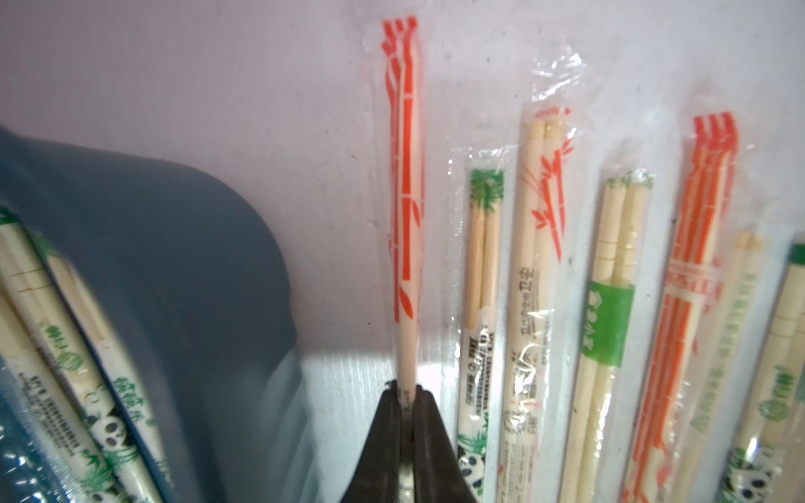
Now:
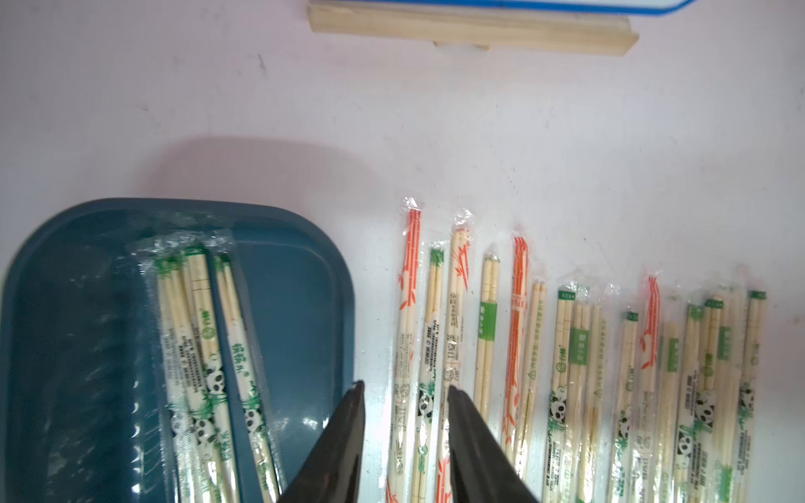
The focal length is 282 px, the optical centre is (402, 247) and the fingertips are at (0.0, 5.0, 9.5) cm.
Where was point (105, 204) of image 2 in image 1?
out of view
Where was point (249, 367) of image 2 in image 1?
[150, 414]
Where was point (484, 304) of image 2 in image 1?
[600, 288]
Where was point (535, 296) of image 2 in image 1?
[734, 264]
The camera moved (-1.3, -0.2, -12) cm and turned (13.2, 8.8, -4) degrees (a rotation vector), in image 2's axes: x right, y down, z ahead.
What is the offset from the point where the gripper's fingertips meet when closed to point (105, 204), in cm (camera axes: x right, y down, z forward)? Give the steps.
Match in image 1: out of view, so can't triangulate
Depth ≈ 15.8 cm
Right of the camera ≈ -16.8 cm
Down from the camera ≈ -2.3 cm
Offset = (right, down, depth) − fingertips = (-16.8, -2.3, 15.8) − (0.0, 5.0, 9.5) = (-16.8, -7.3, 6.3) cm
If I closed now, would that point be between the fingertips? no
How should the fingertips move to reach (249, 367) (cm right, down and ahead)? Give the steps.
Match in image 1: (150, 414)
Lens distortion: small
With the camera's turn undone = (150, 414) rotated by (-13.2, -8.8, 4) degrees = (-32, 539)
Disparity in x = -32 − 249 = -281 px
Pixels from centre = -32 − 402 = -434 px
Depth = (focal length × move right − pixels from centre × move ahead) ÷ disparity = (282 × (-1.3) − (-434) × (-12)) ÷ (-281) = (-366.6 − 5208) ÷ (-281) = -5574.6 ÷ (-281) = 19.8 cm
Right of the camera ≈ -10.8 cm
Down from the camera ≈ 7.9 cm
Offset = (right, down, depth) − fingertips = (-10.8, 7.9, 19.8) − (0.0, 5.0, 9.5) = (-10.8, 2.9, 10.3) cm
If I closed now, would that point be between the fingertips? no
